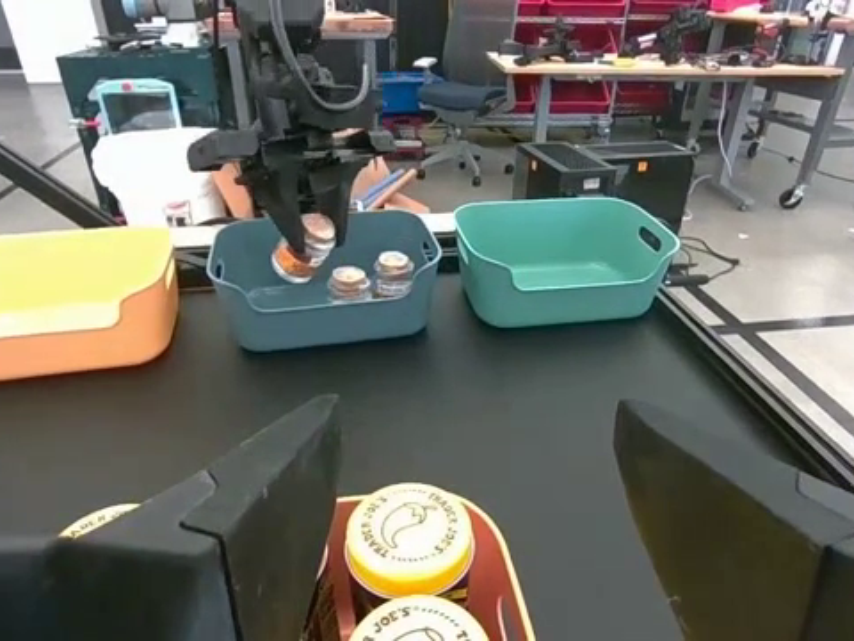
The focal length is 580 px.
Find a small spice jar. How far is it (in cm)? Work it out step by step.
Location: (296, 267)
Edge pixels: (281, 277), (328, 217)
Size in pixels = √((328 − 281)² + (277 − 217)²) = 76 px
Physical size ≈ 7.0 cm
Distance = focal length × physical size ÷ size in pixels = 580 × 7.0 ÷ 76 = 53.4 cm
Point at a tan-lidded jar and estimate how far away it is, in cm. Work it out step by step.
Location: (408, 526)
Edge pixels: (345, 553), (473, 540)
Size in pixels = √((473 − 345)² + (553 − 540)²) = 129 px
Physical size ≈ 4.8 cm
Distance = focal length × physical size ÷ size in pixels = 580 × 4.8 ÷ 129 = 21.6 cm
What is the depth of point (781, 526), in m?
0.06
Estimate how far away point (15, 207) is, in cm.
307.6
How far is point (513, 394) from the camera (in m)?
0.47
